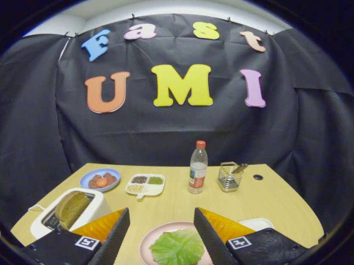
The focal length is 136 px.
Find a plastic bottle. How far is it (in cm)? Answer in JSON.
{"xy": [197, 168], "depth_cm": 47.1}
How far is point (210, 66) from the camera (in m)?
0.652
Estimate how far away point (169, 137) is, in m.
0.834
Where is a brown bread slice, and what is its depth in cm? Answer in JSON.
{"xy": [71, 207], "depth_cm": 19.1}
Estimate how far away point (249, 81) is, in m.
0.640
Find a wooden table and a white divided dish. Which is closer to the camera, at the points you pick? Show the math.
Wooden table: pixel (171, 204), depth ≈ 45.3 cm
White divided dish: pixel (145, 184), depth ≈ 57.0 cm
Depths: 45.3 < 57.0
Closer: wooden table
